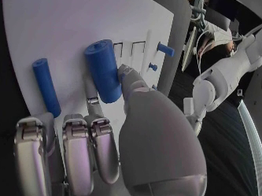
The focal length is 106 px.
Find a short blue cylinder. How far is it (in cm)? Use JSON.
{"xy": [102, 70], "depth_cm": 11.6}
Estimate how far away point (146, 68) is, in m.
0.25
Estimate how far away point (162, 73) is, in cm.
41.3
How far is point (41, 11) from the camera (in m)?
0.06
